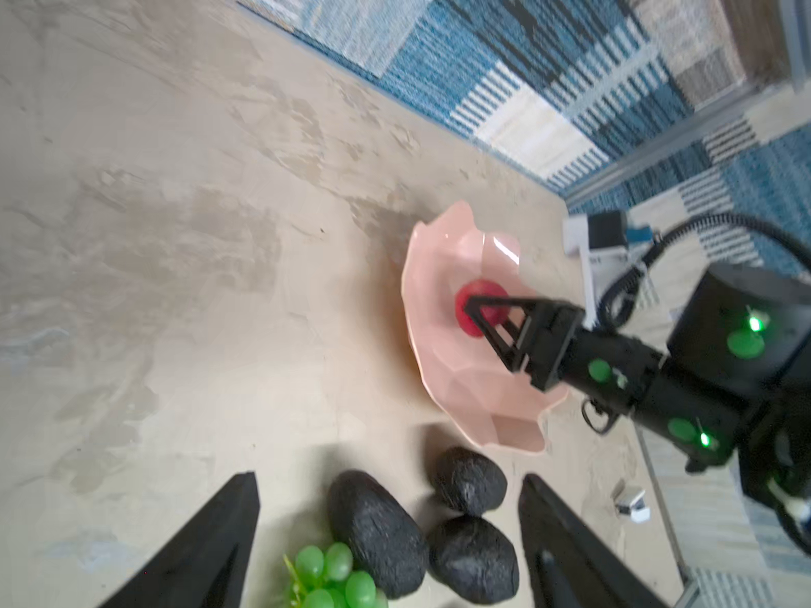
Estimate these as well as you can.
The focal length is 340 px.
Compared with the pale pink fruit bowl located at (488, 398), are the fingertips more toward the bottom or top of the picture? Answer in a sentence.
The fingertips are nearer the bottom of the picture than the pale pink fruit bowl located at (488, 398).
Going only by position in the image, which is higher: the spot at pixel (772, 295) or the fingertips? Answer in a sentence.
The spot at pixel (772, 295) is higher in the image.
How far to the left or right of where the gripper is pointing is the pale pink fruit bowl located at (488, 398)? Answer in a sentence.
Lining my fingers up with the pale pink fruit bowl takes a sideways move of 117 mm right.
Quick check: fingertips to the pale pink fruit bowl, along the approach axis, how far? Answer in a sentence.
Ignoring sideways offset, the pale pink fruit bowl is ahead of the fingertips along the tool axis by 234 mm.
